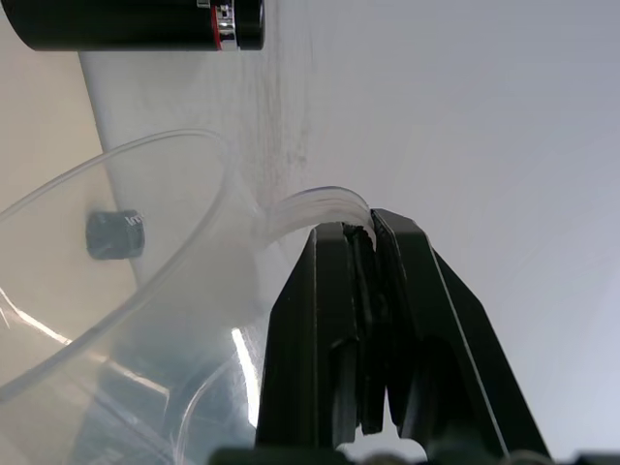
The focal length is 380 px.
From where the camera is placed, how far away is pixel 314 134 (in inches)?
20.96

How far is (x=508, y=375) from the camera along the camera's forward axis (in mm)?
69

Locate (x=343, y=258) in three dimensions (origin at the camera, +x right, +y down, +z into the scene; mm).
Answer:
(6, 5, 68)

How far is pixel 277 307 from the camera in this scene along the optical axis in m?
0.068

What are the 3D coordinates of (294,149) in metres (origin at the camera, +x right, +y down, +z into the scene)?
(-0.023, -0.116, 0.546)

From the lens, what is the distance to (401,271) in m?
0.067

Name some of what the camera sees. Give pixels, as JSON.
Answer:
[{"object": "clear cup", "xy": [126, 291]}]

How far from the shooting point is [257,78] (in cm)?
50.5

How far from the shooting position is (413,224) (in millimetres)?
80

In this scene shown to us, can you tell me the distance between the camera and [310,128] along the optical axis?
52.9cm

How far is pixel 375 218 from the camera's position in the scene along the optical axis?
0.085 meters
